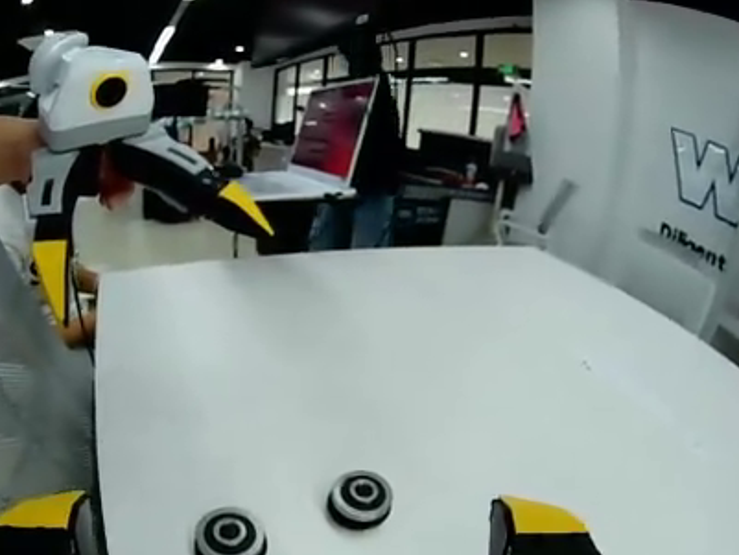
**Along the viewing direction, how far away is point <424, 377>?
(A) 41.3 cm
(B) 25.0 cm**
A

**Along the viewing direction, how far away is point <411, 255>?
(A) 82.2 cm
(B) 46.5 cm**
A

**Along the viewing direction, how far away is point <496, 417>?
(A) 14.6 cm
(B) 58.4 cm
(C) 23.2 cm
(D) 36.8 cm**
D

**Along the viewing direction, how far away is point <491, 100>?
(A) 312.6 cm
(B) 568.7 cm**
A

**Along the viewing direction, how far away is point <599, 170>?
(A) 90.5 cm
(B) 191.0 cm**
B

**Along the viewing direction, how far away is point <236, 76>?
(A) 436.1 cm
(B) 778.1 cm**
A

